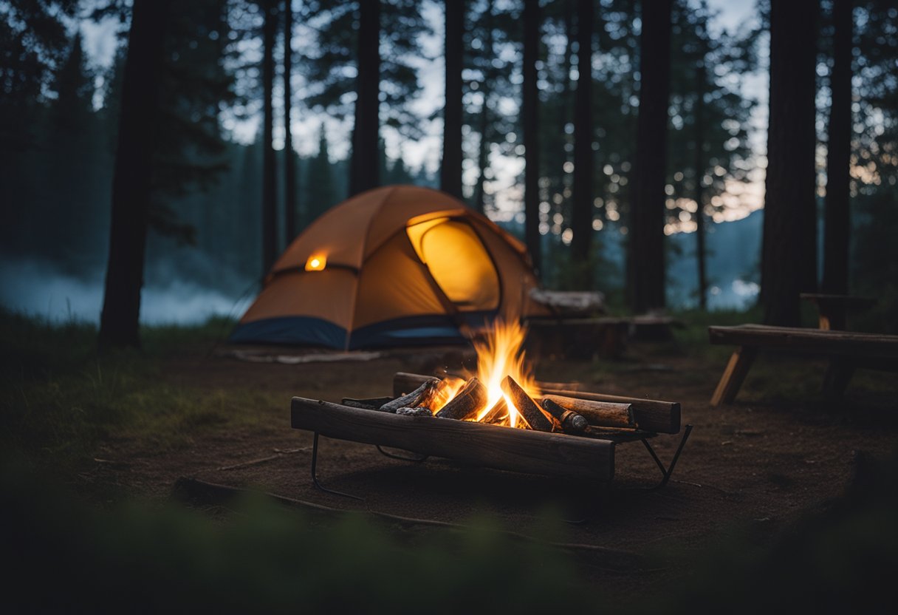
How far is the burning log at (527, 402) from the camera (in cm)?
379.7
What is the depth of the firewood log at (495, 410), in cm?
401.2
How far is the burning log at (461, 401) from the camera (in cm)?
394.1
